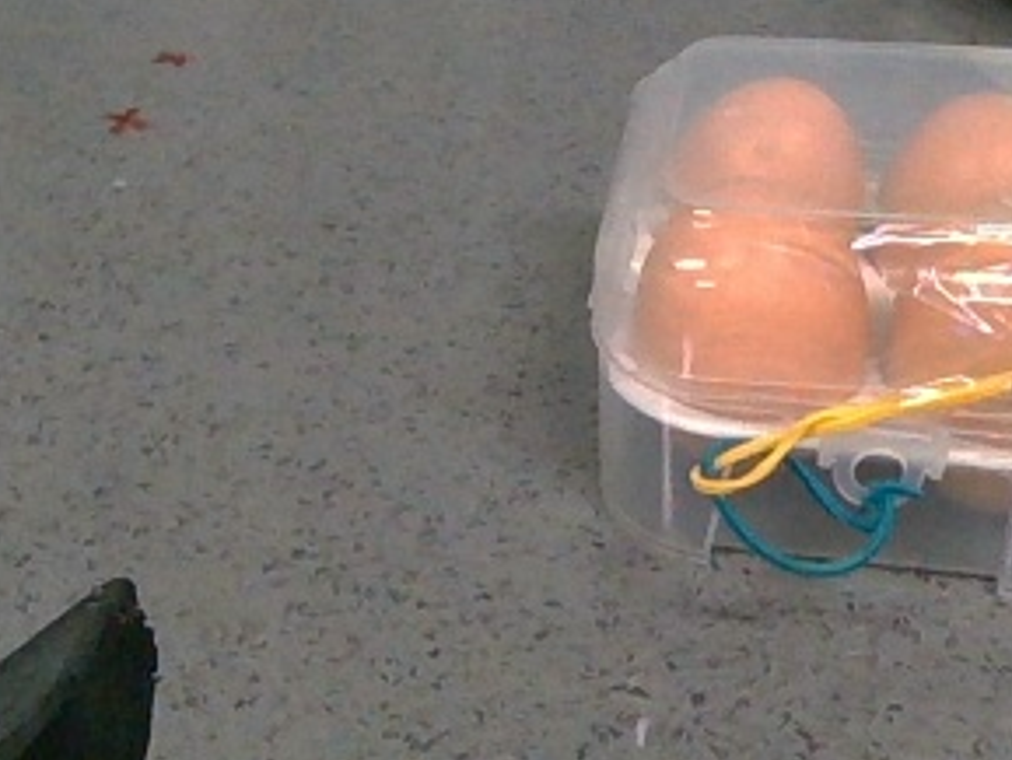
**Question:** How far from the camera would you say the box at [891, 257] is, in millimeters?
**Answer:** The distance between the lens and the box at [891, 257] is 240 mm.

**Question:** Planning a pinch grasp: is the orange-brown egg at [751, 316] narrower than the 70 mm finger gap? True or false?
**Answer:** true

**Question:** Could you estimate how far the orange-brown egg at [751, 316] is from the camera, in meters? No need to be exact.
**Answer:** The orange-brown egg at [751, 316] appears at a camera distance of 0.23 m.

